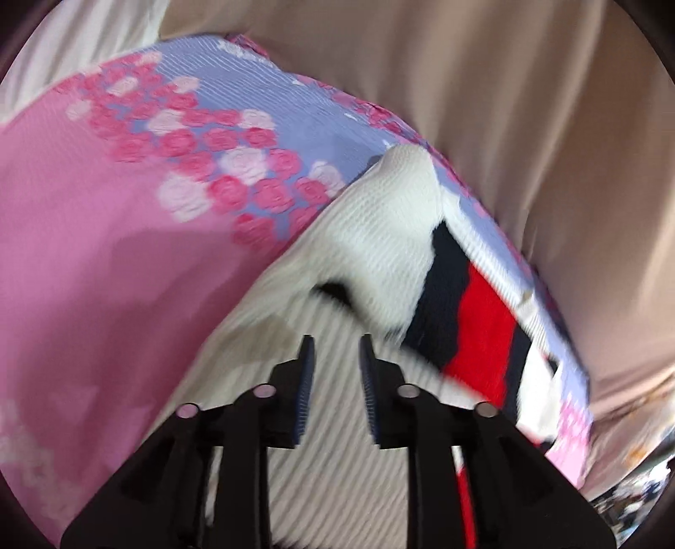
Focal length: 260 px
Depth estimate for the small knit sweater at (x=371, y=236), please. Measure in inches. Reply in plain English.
The small knit sweater at (x=371, y=236) lies at roughly 7.2 inches from the camera.
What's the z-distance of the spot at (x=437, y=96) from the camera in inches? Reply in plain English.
The distance between the lens and the spot at (x=437, y=96) is 12.3 inches.
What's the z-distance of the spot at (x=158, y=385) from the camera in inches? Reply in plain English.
Along the camera's viewing axis, the spot at (x=158, y=385) is 3.7 inches out.
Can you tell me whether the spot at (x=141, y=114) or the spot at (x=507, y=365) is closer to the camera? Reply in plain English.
Comparing the spot at (x=141, y=114) with the spot at (x=507, y=365), the nearer to the camera is the spot at (x=141, y=114).
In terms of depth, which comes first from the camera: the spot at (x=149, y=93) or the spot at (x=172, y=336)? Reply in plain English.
When the spot at (x=149, y=93) and the spot at (x=172, y=336) are compared by distance to the camera, the closer is the spot at (x=172, y=336).
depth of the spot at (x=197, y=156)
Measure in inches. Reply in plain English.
The z-distance from the camera to the spot at (x=197, y=156) is 6.1 inches.
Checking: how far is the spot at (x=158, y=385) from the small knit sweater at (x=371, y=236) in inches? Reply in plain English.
The distance separating the spot at (x=158, y=385) and the small knit sweater at (x=371, y=236) is roughly 6.4 inches.
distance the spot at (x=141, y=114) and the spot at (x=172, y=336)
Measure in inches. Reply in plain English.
Measured in 3D, the distance from the spot at (x=141, y=114) to the spot at (x=172, y=336) is 7.5 inches.
